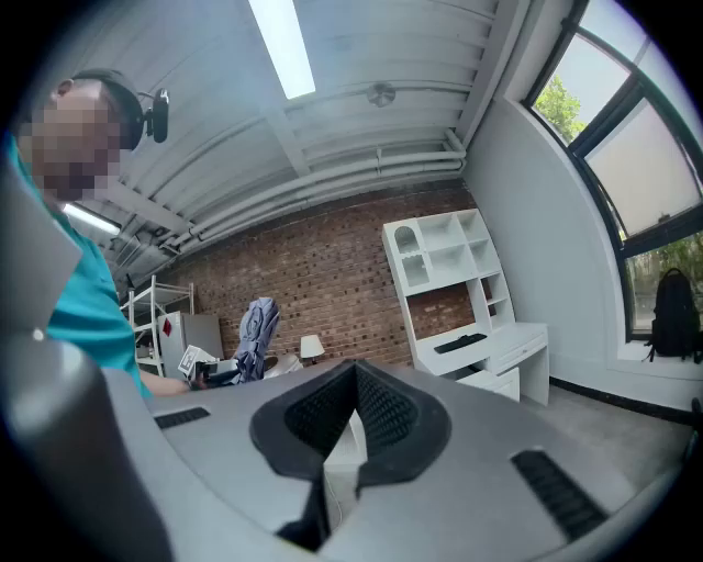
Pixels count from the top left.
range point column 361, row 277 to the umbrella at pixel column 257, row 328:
1.40 m.
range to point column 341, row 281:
1.69 m.
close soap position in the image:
Not in view.
